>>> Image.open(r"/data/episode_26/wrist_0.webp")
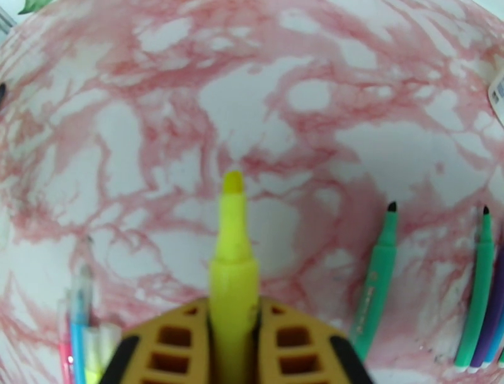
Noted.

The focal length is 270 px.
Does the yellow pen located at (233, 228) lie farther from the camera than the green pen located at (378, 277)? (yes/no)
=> no
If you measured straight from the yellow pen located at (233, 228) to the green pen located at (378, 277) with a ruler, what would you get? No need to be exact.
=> 10 centimetres
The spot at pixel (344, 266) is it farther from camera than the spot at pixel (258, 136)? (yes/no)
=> no
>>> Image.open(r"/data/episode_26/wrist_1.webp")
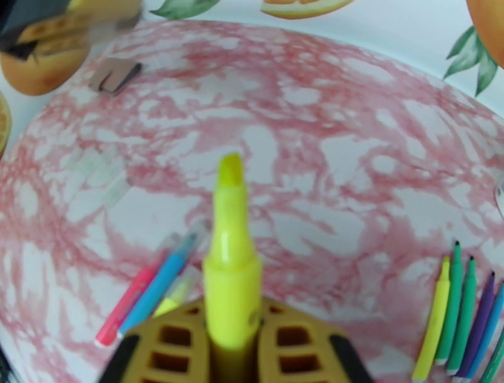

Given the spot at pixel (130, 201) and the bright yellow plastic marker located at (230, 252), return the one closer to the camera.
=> the bright yellow plastic marker located at (230, 252)
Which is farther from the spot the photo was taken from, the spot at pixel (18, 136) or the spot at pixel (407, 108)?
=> the spot at pixel (18, 136)
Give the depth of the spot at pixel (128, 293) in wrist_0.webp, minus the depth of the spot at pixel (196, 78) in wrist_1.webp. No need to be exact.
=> -22 centimetres
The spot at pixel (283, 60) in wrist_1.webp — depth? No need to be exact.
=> 36 centimetres
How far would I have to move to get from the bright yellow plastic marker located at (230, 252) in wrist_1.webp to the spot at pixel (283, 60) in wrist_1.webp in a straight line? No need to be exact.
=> 37 centimetres
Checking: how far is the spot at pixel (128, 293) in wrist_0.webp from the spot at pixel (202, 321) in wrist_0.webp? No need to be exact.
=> 10 centimetres
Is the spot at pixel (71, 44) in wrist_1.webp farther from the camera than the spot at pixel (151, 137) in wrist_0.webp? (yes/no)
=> no
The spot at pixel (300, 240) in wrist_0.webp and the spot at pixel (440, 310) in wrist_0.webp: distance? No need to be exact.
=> 12 centimetres
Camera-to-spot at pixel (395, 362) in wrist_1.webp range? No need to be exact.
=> 15 centimetres
